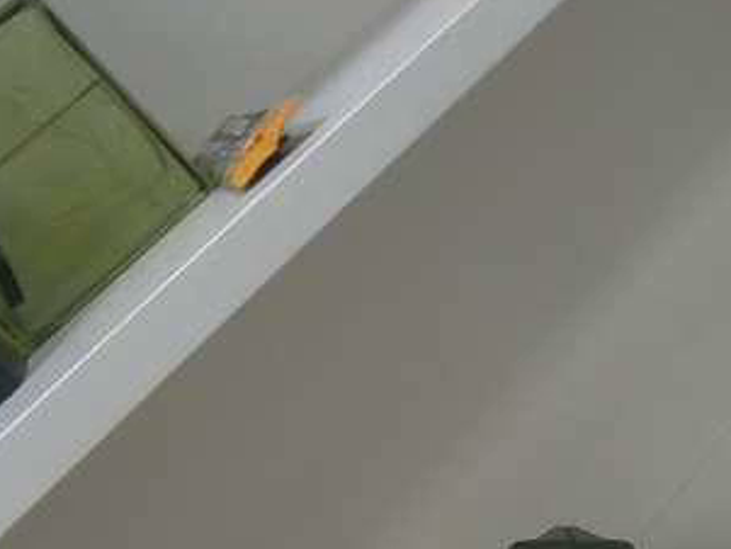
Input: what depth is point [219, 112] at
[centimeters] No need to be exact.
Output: 50cm
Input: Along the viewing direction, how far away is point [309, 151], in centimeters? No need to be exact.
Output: 27cm
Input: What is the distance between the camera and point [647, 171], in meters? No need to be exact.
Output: 0.58m
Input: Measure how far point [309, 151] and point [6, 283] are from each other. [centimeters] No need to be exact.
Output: 14cm
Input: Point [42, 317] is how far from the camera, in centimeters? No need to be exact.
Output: 36cm
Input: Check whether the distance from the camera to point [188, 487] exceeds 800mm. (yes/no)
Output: no
